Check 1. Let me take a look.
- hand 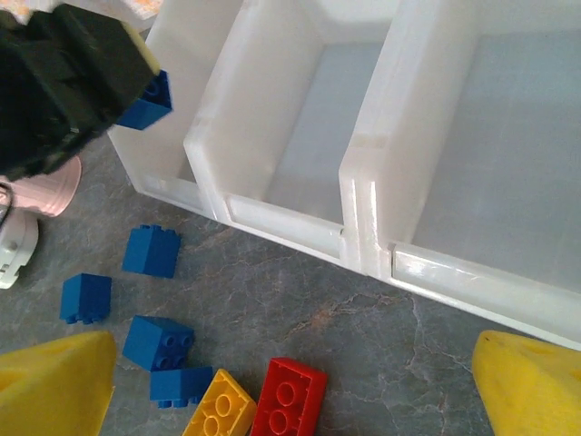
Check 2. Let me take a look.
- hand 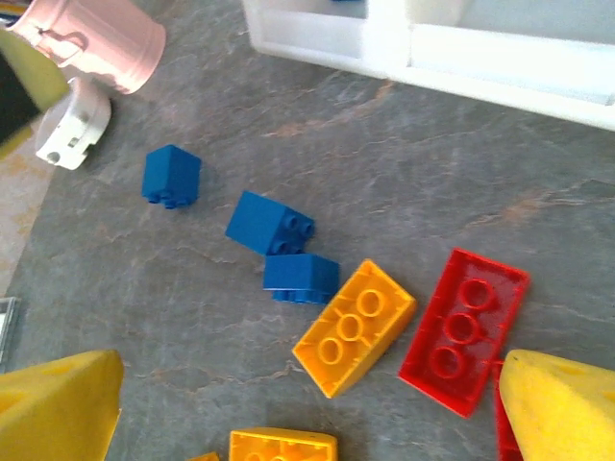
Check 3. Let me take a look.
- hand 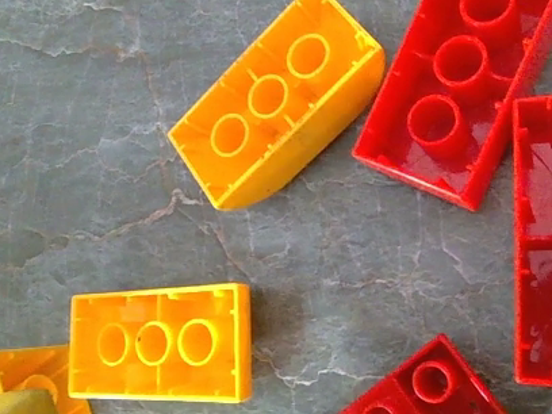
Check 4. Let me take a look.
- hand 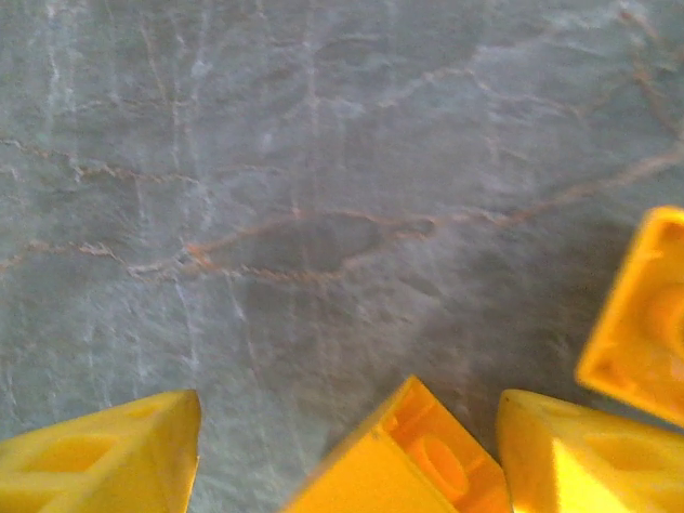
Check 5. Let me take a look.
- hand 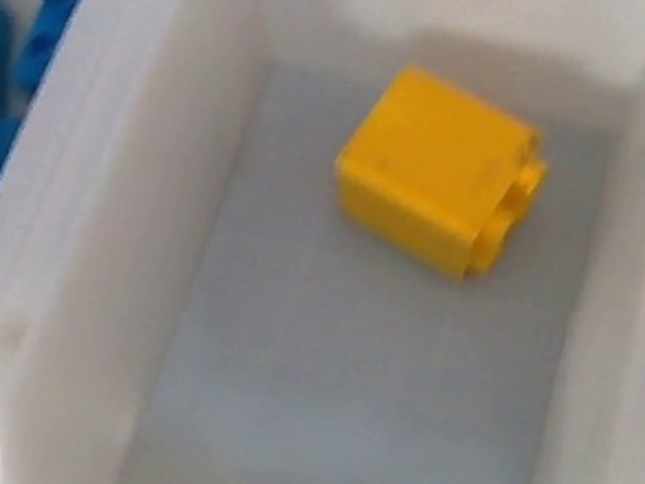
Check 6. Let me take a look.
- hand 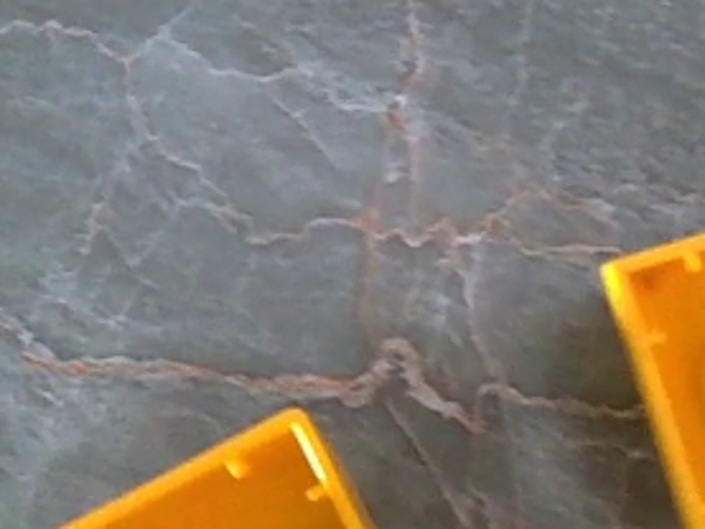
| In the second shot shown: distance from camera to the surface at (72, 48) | 36 centimetres |
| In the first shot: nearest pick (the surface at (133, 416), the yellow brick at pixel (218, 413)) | the yellow brick at pixel (218, 413) |
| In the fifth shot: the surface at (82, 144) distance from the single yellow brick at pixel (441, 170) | 9 centimetres |
